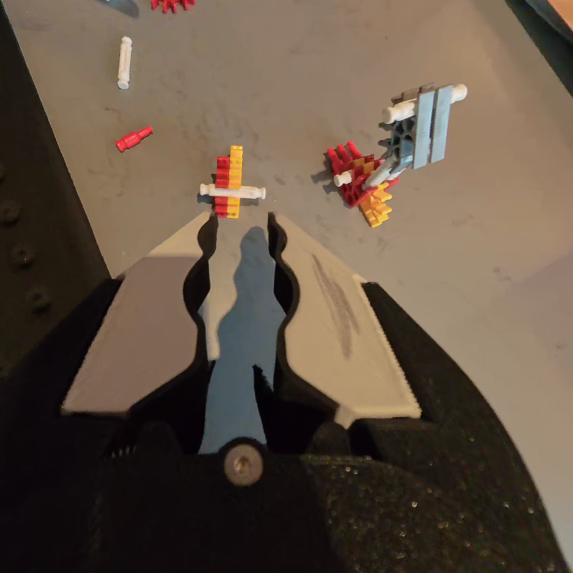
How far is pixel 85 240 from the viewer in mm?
148

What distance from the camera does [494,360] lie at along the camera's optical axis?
0.192 metres

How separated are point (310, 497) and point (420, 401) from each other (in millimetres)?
30

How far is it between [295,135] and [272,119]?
0.65 inches

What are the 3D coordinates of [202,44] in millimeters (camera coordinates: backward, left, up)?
(-189, 53, 152)

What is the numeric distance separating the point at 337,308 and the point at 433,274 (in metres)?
0.124

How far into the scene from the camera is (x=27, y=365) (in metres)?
0.066

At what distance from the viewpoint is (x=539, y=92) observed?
22.7 centimetres

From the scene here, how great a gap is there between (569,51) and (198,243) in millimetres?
294

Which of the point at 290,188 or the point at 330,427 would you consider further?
the point at 290,188

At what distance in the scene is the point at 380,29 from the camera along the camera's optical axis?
0.702ft

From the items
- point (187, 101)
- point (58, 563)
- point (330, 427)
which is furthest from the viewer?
point (187, 101)

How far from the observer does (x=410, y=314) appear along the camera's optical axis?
0.188 metres

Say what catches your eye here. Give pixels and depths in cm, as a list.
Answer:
- short red rod (133,138): 16.7 cm
- white rod (124,63): 17.1 cm

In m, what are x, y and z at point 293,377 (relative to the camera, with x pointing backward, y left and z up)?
(-0.073, -0.001, -0.018)

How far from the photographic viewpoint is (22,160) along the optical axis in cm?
14.1

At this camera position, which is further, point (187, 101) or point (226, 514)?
point (187, 101)

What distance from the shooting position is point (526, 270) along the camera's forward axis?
204 millimetres
